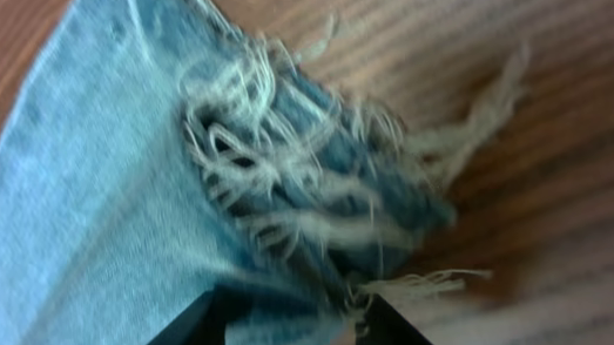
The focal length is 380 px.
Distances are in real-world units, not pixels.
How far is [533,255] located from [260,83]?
7.9 centimetres

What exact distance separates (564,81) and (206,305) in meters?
0.09

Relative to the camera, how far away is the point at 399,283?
10.2cm

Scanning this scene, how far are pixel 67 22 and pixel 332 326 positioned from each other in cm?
12.8

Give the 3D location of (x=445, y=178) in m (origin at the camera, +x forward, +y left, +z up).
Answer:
(0.094, -0.033, -0.002)

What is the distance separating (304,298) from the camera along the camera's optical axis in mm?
109

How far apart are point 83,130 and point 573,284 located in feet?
0.49

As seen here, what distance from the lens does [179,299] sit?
0.416 feet

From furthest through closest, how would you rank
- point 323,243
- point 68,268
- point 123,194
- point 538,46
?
point 68,268, point 123,194, point 323,243, point 538,46

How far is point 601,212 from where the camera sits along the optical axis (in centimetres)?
8.5

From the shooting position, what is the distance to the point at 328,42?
0.10 meters

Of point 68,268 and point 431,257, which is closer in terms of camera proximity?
point 431,257

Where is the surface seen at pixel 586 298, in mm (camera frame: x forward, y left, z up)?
(89, -64, -29)

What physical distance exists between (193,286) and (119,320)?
0.05m

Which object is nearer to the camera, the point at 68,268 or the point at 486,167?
the point at 486,167

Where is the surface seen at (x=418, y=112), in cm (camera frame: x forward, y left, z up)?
(9.3, -2.7, 1.5)

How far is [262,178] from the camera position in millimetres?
106

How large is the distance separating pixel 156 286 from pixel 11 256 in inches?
3.48

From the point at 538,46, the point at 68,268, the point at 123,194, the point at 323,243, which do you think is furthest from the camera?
the point at 68,268

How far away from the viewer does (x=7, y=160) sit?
147 mm

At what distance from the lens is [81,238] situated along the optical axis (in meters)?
0.14

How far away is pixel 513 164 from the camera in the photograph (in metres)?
0.09
